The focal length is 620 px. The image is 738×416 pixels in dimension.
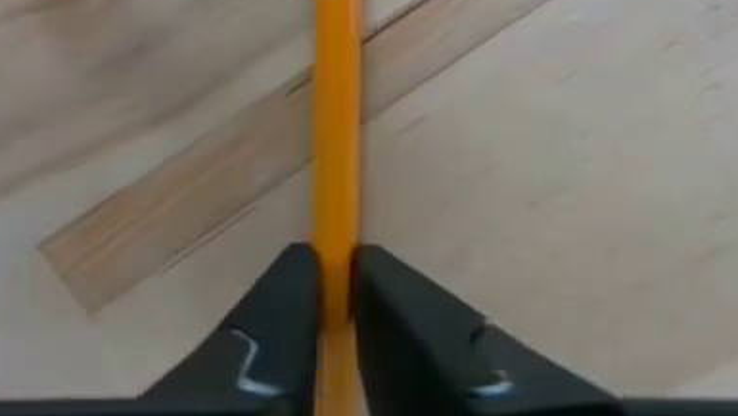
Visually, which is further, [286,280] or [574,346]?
[574,346]

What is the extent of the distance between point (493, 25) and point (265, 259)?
2.21 inches

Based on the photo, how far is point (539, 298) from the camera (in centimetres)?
12.0

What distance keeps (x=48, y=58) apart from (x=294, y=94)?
4.2cm

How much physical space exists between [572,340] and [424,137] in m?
0.05

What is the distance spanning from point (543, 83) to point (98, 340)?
0.09 meters

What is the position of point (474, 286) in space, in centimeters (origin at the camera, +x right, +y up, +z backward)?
(1.9, -1.4, -11.8)

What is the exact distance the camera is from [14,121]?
3.86 inches

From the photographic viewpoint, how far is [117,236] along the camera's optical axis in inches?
4.17

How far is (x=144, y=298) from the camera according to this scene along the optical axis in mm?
110

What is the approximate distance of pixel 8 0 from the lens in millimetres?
93

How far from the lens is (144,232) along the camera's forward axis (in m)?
0.11

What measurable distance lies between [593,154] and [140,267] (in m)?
0.08

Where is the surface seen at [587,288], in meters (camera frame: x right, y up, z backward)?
(0.040, -0.015, -0.121)

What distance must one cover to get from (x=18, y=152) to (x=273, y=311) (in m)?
0.06

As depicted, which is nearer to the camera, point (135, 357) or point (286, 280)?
point (286, 280)

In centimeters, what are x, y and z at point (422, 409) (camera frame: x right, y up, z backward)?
(0.6, -2.3, -7.4)

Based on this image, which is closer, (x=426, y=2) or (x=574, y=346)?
(x=426, y=2)

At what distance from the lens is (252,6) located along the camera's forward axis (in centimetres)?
9.9

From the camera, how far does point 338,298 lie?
10.7cm

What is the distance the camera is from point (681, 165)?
11.7 centimetres
